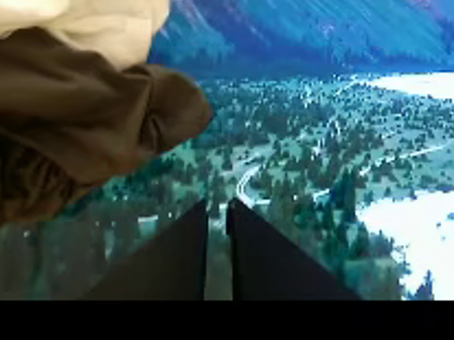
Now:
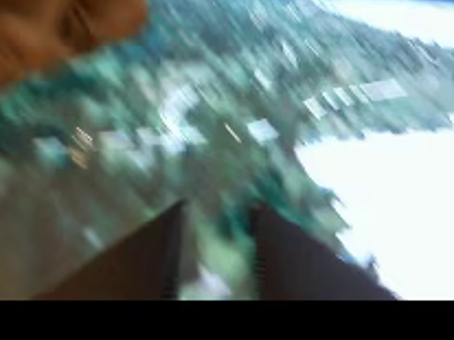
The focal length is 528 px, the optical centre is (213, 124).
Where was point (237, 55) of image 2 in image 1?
[297, 137]
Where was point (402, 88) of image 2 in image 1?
[447, 156]
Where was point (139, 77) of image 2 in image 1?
[214, 161]
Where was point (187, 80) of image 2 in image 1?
[252, 161]
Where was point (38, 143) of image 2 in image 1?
[132, 224]
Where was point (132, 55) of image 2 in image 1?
[203, 143]
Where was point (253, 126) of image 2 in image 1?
[313, 198]
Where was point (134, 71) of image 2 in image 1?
[206, 156]
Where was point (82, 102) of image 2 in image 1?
[164, 186]
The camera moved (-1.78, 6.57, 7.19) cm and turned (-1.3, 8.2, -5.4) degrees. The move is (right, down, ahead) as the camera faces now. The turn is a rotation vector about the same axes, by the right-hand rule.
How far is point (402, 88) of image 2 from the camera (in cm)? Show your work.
Match in image 1: (447, 156)
Lens distortion: small
With the camera's turn undone = (447, 156) rotated by (1.3, -8.2, 5.4) degrees = (358, 160)
Disparity in y = 160 - 88 = 72 px
Pixels from centre = 160 - 124 = 36 px
Depth = (focal length × move down - pixels from centre × move ahead) / disparity = (528 × 6.57 - 36 × 7.19) / 72 = (3468.96 - 258.84) / 72 = 3210.12 / 72 = 44.6 cm
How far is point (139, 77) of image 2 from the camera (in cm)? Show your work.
Match in image 1: (214, 161)
Lens distortion: small
With the camera's turn undone = (214, 161) rotated by (1.3, -8.2, 5.4) degrees = (135, 146)
Disparity in y = 146 - 77 = 69 px
Pixels from centre = 146 - 124 = 22 px
Depth = (focal length × move down - pixels from centre × move ahead) / disparity = (528 × 6.57 - 22 × 7.19) / 69 = (3468.96 - 158.18) / 69 = 3310.78 / 69 = 48.0 cm
